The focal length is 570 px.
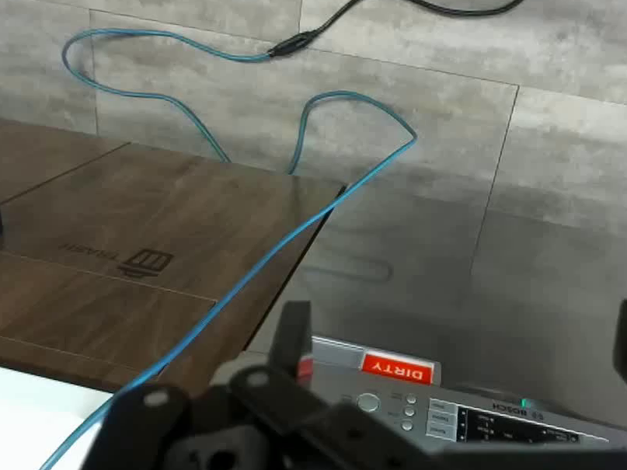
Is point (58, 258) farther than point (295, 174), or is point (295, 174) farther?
point (295, 174)

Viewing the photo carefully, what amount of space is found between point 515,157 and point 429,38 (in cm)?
29.2

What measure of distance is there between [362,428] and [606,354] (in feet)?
2.331

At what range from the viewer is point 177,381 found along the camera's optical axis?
0.607 m

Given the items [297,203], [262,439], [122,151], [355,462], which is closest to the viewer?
[355,462]

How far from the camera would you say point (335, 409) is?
0.318 ft

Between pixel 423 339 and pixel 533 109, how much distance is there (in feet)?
2.038

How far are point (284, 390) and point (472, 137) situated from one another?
3.629 feet

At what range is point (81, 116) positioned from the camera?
1389mm

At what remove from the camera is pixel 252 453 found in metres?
0.116

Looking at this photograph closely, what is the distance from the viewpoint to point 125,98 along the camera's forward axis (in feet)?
4.404

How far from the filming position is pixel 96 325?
2.244ft

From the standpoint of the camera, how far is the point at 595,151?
1.088 meters

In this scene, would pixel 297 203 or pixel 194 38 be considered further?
pixel 194 38

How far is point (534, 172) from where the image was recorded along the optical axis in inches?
44.76

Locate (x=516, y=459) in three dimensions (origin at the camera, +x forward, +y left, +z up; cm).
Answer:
(9.1, -3.4, -3.7)

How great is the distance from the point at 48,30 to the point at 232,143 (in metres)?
0.467

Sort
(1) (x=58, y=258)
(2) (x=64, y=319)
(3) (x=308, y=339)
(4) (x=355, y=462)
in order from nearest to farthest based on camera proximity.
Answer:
(4) (x=355, y=462)
(3) (x=308, y=339)
(2) (x=64, y=319)
(1) (x=58, y=258)

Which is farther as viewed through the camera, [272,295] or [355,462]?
[272,295]

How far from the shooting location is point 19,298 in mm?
720

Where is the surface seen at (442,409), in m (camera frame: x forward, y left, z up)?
(0.551, -0.128, -0.172)

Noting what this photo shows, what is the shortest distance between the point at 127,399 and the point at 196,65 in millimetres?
1234

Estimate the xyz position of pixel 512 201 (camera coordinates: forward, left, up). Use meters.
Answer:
(1.173, -0.420, 0.071)
